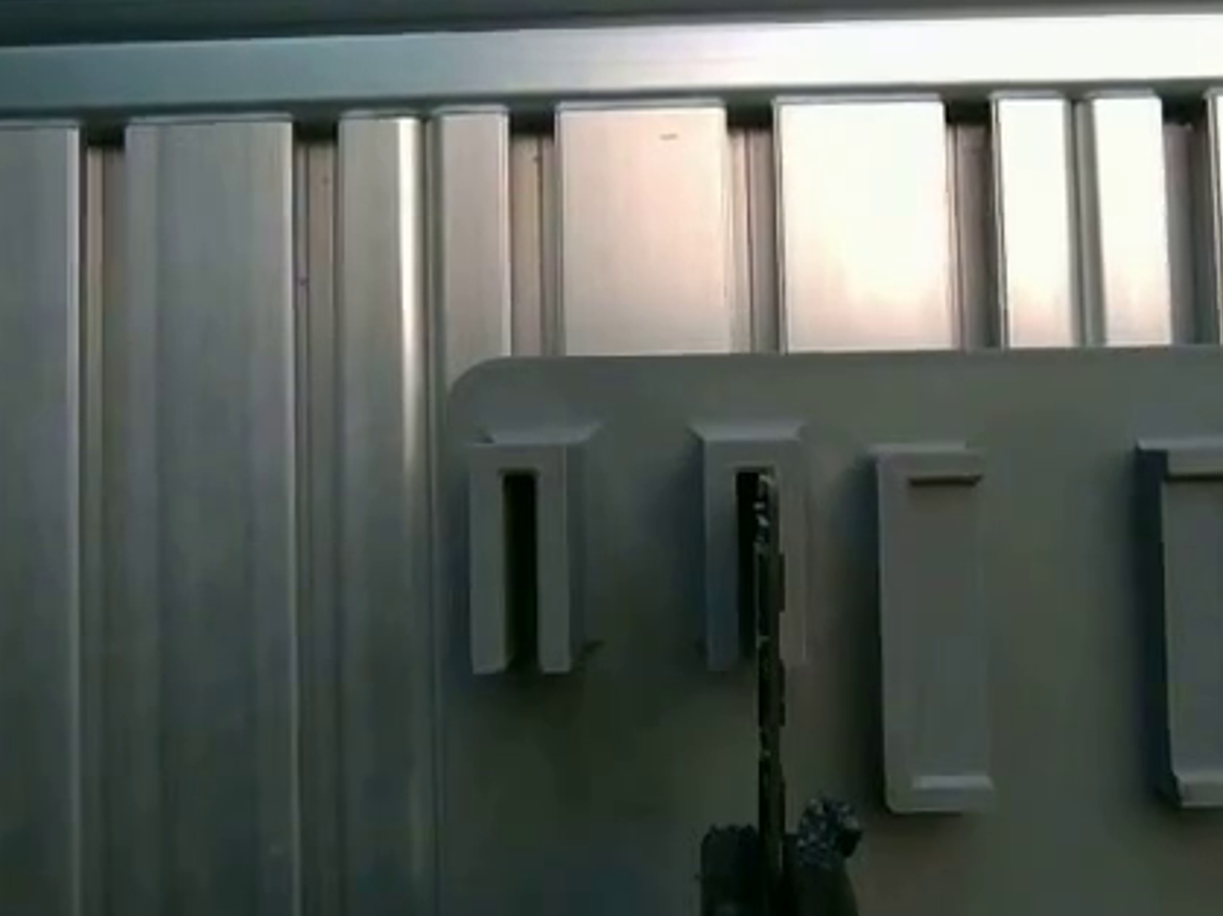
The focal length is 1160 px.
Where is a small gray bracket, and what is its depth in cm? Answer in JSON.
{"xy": [1204, 538], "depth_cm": 19.1}
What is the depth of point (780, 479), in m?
0.185
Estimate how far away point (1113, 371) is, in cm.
20.1
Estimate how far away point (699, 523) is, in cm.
19.9
